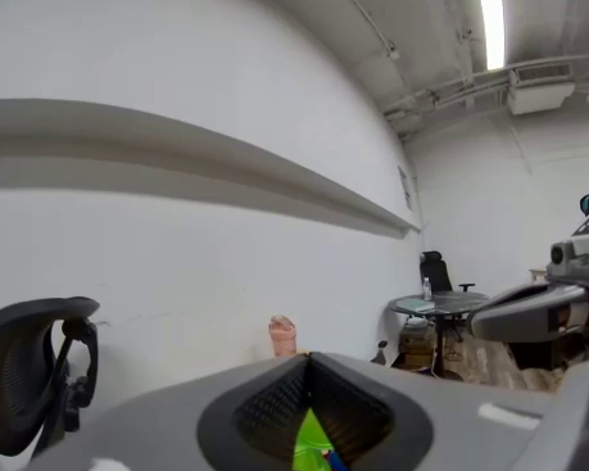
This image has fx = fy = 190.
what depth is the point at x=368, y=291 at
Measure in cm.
It's roughly 130.2 cm from the lens.
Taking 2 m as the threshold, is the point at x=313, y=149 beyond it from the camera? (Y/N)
N.
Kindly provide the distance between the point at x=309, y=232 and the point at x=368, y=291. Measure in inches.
Looks like 27.9 in.
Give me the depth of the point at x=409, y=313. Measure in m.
It's 1.063 m away.
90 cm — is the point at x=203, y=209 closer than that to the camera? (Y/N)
Y.
